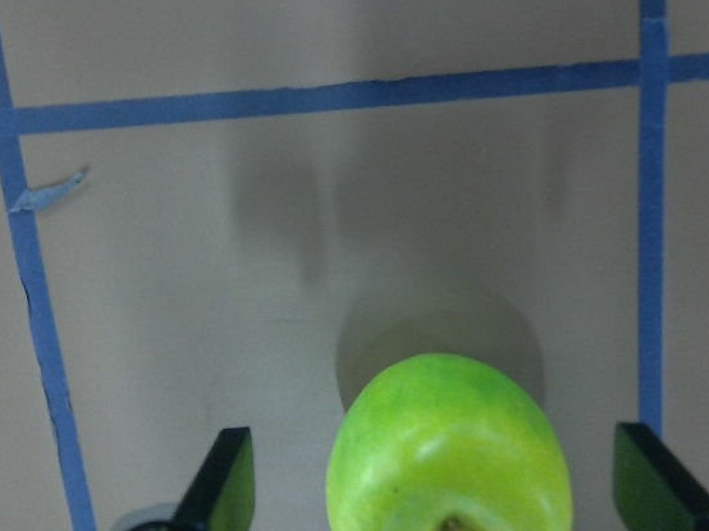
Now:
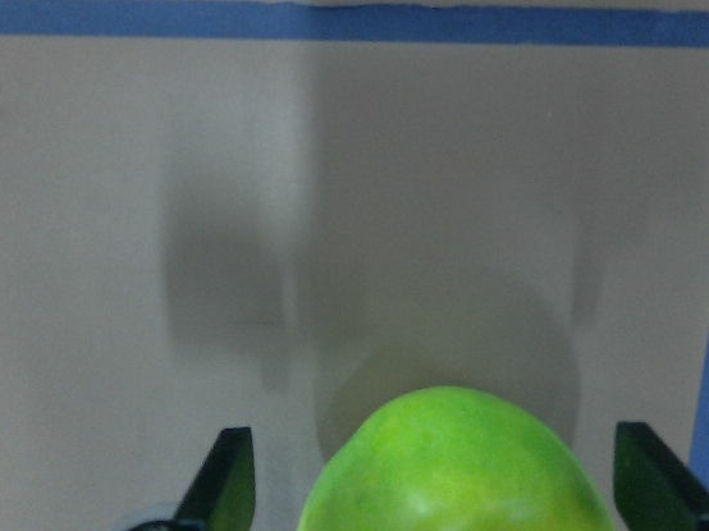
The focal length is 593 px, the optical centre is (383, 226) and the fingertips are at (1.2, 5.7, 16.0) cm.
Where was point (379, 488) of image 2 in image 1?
[369, 428]
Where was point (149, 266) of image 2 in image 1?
[213, 284]
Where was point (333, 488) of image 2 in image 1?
[343, 434]
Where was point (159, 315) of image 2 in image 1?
[219, 319]
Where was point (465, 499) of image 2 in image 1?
[424, 427]
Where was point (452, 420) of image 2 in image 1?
[418, 375]
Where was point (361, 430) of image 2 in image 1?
[361, 393]
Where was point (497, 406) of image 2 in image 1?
[456, 361]
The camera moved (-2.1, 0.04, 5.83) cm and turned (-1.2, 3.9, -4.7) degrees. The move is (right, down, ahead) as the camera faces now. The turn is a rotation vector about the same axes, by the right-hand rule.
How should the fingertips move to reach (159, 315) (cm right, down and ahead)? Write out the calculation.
In image 1: (219, 319)
Lens distortion: small
Without the rotation = (219, 319) rotated by (1.2, -3.9, 4.7) degrees = (168, 293)
Shift in y = 293 - 315 = -22 px
Pixels from centre = 293 - 226 = 67 px
Depth = (focal length · move down - pixels from centre · move ahead) / shift = (593 · 0.04 - 67 · 5.83) / (-22) = (23.72 - 390.61) / (-22) = -366.89 / (-22) = 16.7 cm
Right of the camera = (x - centre x) · depth / focal length = (159 - 383) · 16.7 / 593 = -6.3 cm
Down from the camera = (y - centre y) · depth / focal length = (315 - 226) · 16.7 / 593 = 2.5 cm
From the fingertips = (right, down, depth) - fingertips = (-6.3, 2.5, 16.7) - (1.2, 5.7, 16.0) = (-7.5, -3.2, 0.7) cm
Would closing now pinch that exact spot? no
